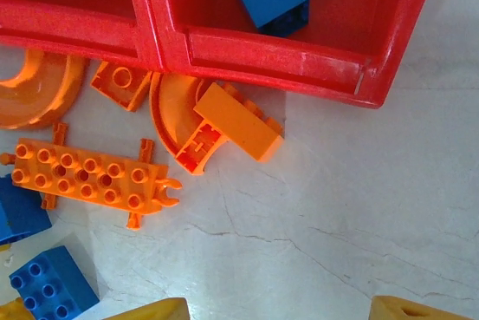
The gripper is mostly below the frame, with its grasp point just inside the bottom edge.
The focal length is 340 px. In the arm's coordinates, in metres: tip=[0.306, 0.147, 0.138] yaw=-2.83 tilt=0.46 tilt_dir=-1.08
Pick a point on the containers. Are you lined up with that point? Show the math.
Containers: pixel (260, 53)
Where the gripper would land: (294, 240)
Error right in the picture ≈ -0.014 m
Error up in the picture ≈ 0.102 m
Picture right, in the arm's axes = (cos(yaw), sin(yaw)) = (cos(-2.83), sin(-2.83)) = (-0.952, -0.307)
Picture up, in the arm's axes = (-sin(yaw), cos(yaw)) = (0.307, -0.952)
Move = error right × picture right + error up × picture up = -0.014 × (-0.952, -0.307) + 0.102 × (0.307, -0.952) = (0.045, -0.093) m
New position = tip + move = (0.306, 0.147) + (0.045, -0.093) = (0.351, 0.054) m
Length of the move = √(0.045² + (-0.093)²) = 0.103 m
Lined up (within 0.02 m)? 0.103 ≥ 0.02, so no
